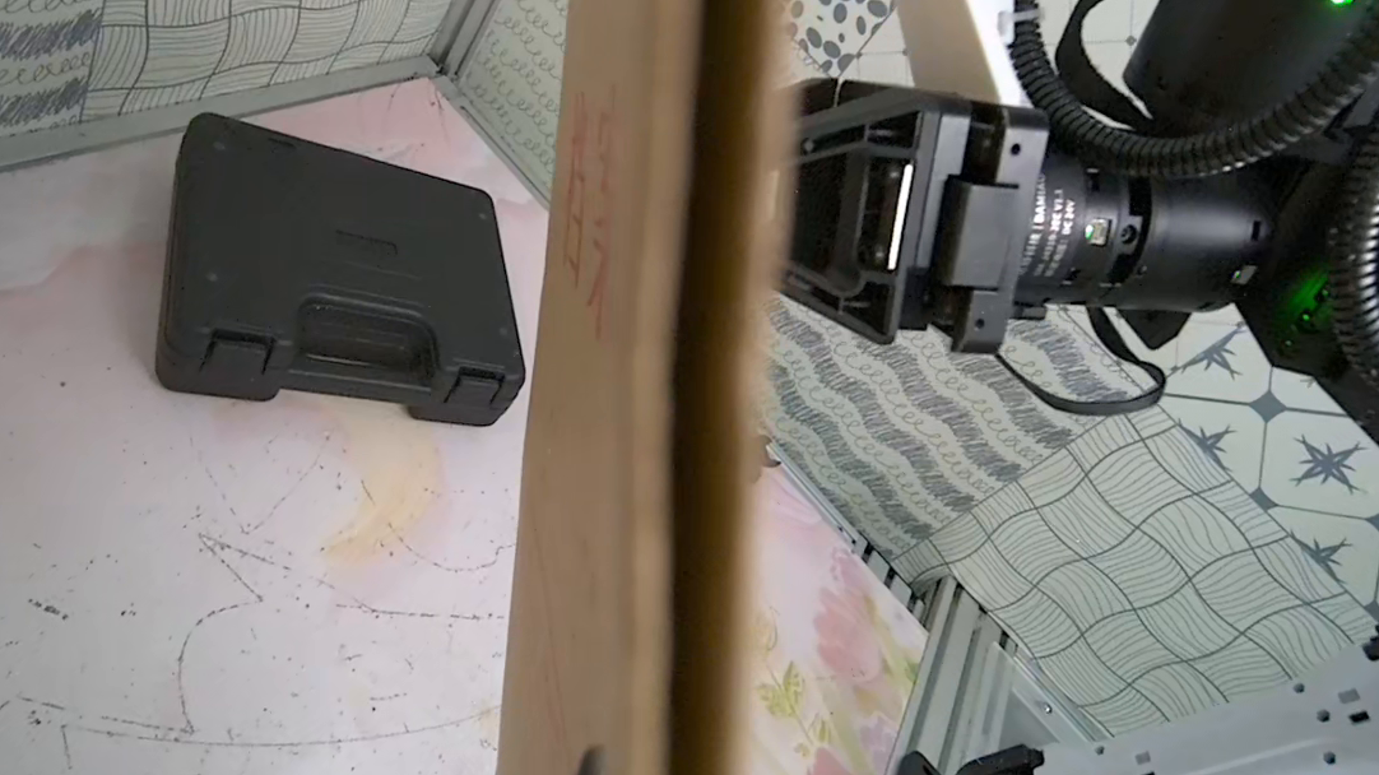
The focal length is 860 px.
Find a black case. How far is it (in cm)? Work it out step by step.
Position in the image: (339, 268)
Opposite edges: (167, 250), (510, 290)
Size in the image = sqrt((510 - 167)**2 + (290 - 250)**2) = 345 px
Real size ~ 22.8 cm
Distance from the camera = focal length * real size / size in the image = 860 * 22.8 / 345 = 56.8 cm
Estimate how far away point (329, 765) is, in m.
0.455
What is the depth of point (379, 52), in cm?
86.1
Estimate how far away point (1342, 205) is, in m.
0.259
